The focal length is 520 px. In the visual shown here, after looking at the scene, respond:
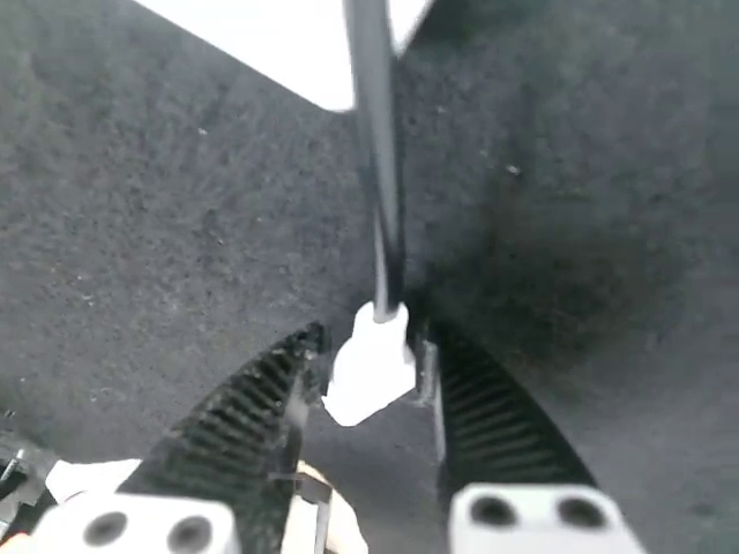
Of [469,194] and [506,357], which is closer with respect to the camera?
[469,194]

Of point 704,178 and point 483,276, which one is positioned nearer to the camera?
point 704,178

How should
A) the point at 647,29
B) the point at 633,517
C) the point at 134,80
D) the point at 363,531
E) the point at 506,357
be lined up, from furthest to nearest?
1. the point at 363,531
2. the point at 633,517
3. the point at 506,357
4. the point at 134,80
5. the point at 647,29

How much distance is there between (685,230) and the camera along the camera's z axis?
0.098 m

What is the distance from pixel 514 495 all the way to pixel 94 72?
10.4 cm

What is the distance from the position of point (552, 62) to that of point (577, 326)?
0.059 meters

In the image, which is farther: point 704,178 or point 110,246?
point 110,246

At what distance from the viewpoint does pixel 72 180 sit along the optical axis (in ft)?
0.383

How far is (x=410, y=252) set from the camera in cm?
11.2

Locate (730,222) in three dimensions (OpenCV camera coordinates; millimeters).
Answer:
(67, -9, 96)

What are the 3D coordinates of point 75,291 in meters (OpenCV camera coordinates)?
(-0.077, 0.006, 0.141)

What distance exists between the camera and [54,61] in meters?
0.099

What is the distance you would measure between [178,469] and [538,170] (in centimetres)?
8.1

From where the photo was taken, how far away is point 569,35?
81 millimetres

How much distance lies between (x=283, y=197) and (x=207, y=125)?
0.066 ft

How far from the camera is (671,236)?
99mm

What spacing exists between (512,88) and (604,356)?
0.224 ft

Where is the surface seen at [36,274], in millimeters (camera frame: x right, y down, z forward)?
(-86, 1, 139)

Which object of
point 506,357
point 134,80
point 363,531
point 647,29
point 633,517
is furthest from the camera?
point 363,531

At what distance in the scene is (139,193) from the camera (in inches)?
4.55

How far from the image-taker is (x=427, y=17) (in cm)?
8.3

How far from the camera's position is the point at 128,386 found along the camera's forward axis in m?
0.166
